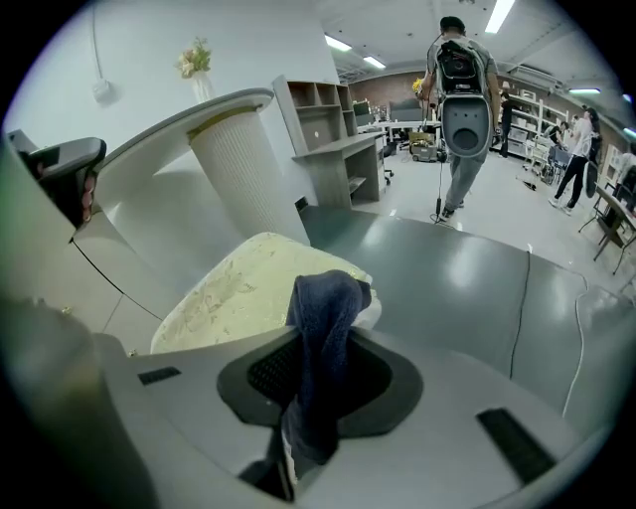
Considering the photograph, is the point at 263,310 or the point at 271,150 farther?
the point at 271,150

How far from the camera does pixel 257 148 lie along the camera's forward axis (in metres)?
0.44

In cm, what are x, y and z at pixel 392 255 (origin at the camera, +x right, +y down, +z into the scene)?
(35.2, 0.7, 70.0)

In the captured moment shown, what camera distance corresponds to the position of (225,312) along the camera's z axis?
6.71 inches

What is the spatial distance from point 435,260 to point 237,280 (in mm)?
772

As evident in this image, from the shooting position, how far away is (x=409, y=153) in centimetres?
284.3

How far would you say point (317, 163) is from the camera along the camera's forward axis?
41.88 inches

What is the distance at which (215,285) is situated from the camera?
0.21 m

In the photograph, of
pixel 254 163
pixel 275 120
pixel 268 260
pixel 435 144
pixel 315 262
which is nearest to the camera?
pixel 315 262

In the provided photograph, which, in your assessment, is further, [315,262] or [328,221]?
[328,221]

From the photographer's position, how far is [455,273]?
1.730ft

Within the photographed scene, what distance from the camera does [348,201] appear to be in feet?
3.80

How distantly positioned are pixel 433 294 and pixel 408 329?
0.594 feet

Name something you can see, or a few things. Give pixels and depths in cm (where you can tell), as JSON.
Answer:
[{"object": "backpack", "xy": [457, 99]}, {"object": "cloth", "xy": [323, 338], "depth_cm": 9.2}]

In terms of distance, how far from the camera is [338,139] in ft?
4.41

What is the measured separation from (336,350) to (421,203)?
1847 millimetres

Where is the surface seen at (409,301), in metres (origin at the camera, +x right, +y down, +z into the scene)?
(0.348, 0.183, 0.523)

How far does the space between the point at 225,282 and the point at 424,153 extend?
348.8cm
